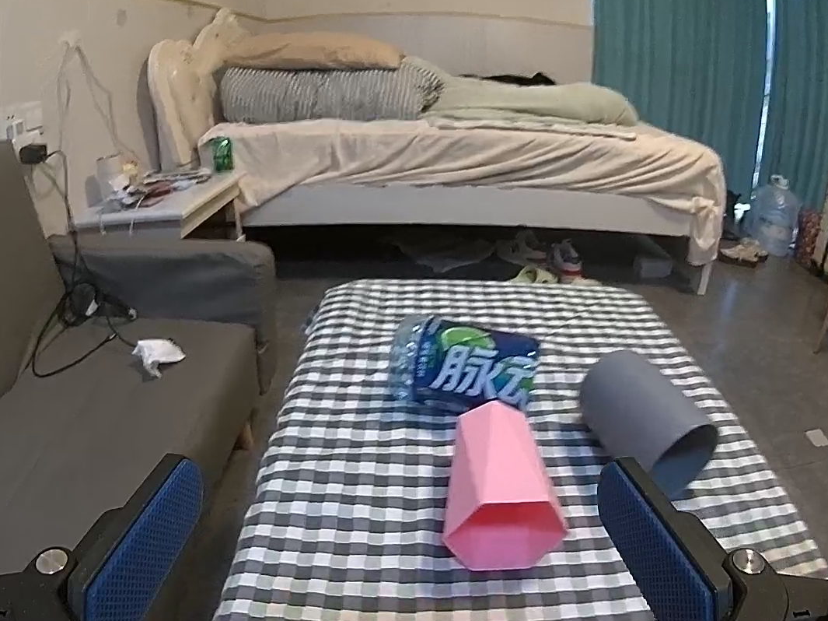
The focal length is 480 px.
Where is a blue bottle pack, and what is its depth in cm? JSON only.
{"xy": [445, 364], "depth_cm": 34.6}
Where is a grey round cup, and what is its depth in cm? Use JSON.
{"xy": [639, 416], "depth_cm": 28.1}
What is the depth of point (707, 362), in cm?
130.1
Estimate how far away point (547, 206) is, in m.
1.584
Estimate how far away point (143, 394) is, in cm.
70.4
